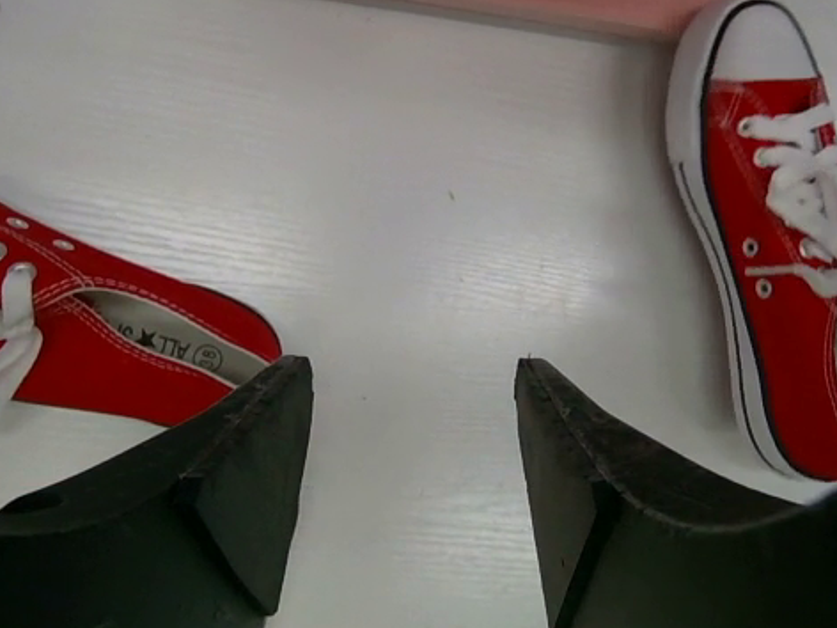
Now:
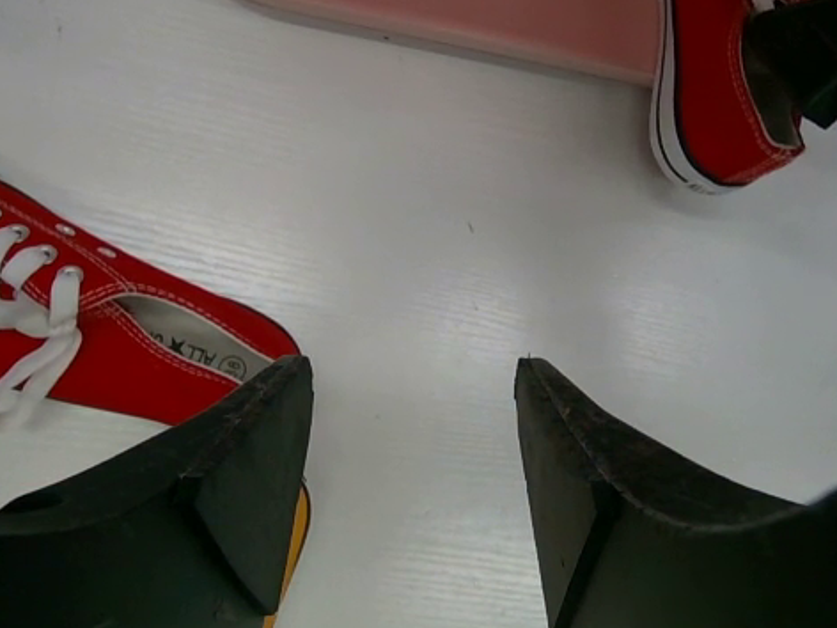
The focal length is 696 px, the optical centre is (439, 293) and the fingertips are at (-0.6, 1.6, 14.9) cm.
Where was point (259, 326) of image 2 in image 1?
[233, 313]
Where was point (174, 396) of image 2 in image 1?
[147, 392]
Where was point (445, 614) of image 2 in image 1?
[445, 595]
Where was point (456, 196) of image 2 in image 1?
[437, 163]
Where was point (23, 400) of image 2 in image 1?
out of view
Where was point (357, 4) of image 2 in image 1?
out of view
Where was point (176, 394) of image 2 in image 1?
[149, 390]
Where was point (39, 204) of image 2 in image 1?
out of view
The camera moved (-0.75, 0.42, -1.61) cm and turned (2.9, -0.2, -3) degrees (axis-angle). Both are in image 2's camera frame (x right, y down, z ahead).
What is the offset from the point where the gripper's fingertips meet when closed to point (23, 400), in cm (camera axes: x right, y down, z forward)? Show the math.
Same point in image 1: out of view, so can't triangulate
Depth by eye ~ 29.3 cm
Right of the camera ~ -17.7 cm
Down from the camera ~ 4.5 cm
From the fingertips = (right, down, depth) - fingertips = (-17.7, 4.5, 29.3) - (-0.6, 1.6, 14.9) = (-17.1, 2.9, 14.4) cm
Between the fingers? no
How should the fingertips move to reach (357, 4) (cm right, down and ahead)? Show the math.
Same point in image 1: out of view, so can't triangulate
Depth by eye ~ 35.3 cm
Right of the camera = (x - centre x) * depth / focal length = (357 - 439) * 35.3 / 696 = -4.2 cm
Down from the camera = (y - centre y) * depth / focal length = (4 - 293) * 35.3 / 696 = -14.7 cm
From the fingertips = (right, down, depth) - fingertips = (-4.2, -14.7, 35.3) - (-0.6, 1.6, 14.9) = (-3.6, -16.3, 20.4) cm
Between the fingers? no
